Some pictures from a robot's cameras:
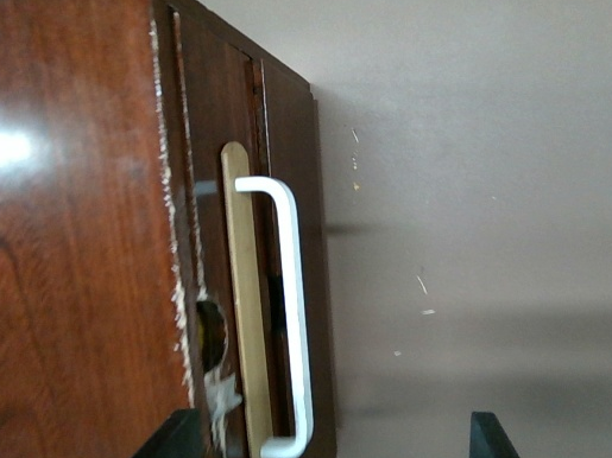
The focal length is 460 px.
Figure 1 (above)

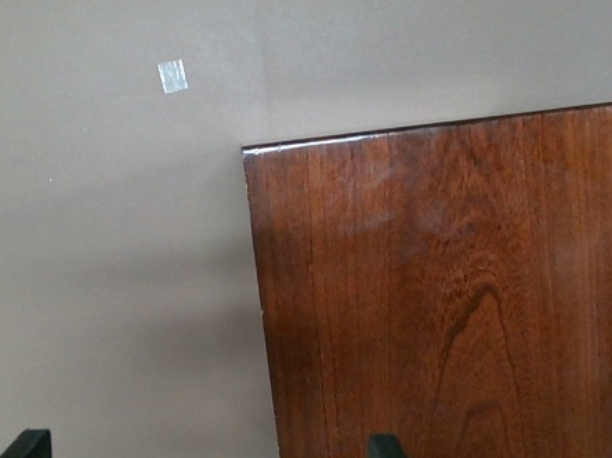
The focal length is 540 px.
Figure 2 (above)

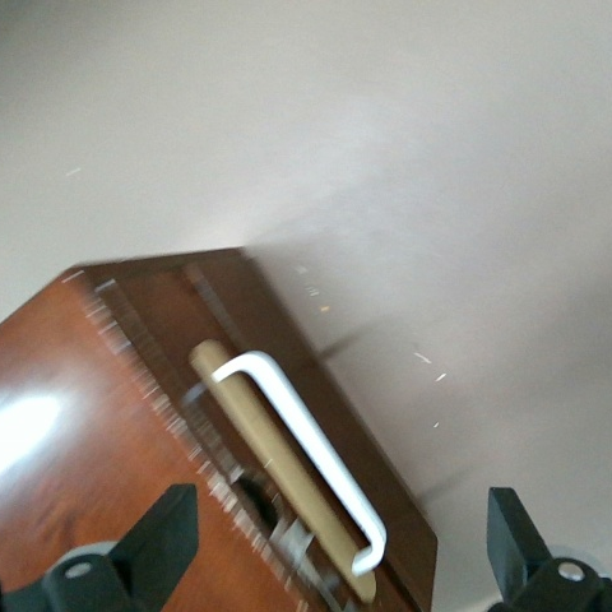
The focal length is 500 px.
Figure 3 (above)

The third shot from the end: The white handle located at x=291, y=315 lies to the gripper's left.
